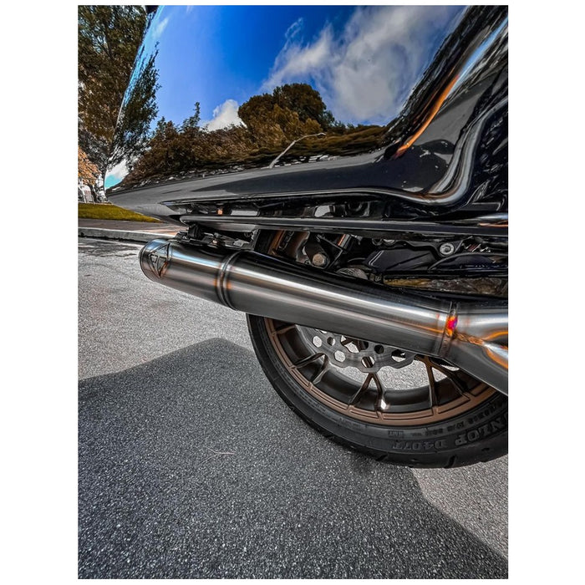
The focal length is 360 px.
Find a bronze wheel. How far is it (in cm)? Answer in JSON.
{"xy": [381, 395], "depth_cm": 78.1}
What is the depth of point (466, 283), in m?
0.646
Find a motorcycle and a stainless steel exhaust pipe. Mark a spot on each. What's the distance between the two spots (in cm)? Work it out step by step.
Motorcycle: at (340, 210), depth ≈ 54.1 cm
Stainless steel exhaust pipe: at (338, 304), depth ≈ 58.4 cm
Difference in the image plane ≈ 14.4 cm
Depth difference = 58.4 - 54.1 = 4.3 cm
Distance = sqrt(difference in the image plane^2 + depth difference^2) = sqrt(14.4^2 + 4.3^2) = 15.0 cm
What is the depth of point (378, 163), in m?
0.455
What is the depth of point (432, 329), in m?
0.533
